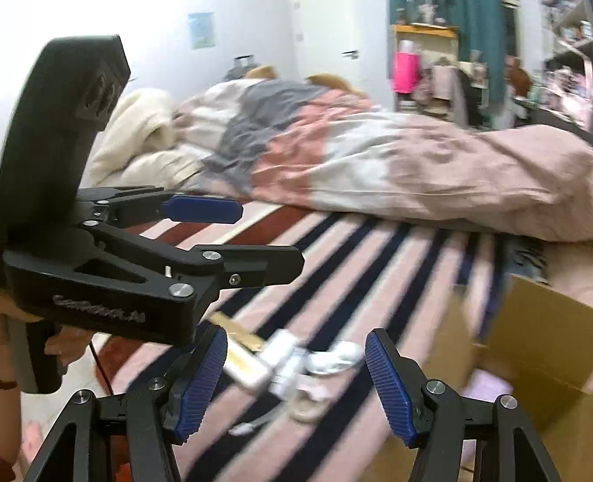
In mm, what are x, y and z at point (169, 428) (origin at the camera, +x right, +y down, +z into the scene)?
(-36, 51, 56)

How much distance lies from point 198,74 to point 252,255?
263.8cm

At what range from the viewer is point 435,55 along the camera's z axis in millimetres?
1872

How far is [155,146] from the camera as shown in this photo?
69.5 centimetres

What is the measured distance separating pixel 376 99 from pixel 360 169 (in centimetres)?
265.0

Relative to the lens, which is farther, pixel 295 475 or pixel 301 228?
pixel 301 228

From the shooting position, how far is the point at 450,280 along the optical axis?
37.7 centimetres

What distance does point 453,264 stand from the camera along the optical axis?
40.4 cm

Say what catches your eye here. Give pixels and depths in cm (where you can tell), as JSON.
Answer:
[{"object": "lavender box", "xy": [487, 385], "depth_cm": 16.5}, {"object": "open cardboard box", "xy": [558, 359]}]

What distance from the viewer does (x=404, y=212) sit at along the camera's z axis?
18.38 inches

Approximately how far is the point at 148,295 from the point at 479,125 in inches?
86.67

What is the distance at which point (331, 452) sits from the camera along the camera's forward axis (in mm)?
200

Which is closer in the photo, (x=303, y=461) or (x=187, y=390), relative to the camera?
(x=187, y=390)

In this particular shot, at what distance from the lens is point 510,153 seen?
1.156ft

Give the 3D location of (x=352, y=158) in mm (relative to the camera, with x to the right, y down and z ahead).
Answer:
(110, -163, 514)

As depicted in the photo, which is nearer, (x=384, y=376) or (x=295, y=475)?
(x=384, y=376)

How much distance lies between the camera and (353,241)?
47.4cm

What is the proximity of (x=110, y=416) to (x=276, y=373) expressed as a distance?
0.247 m
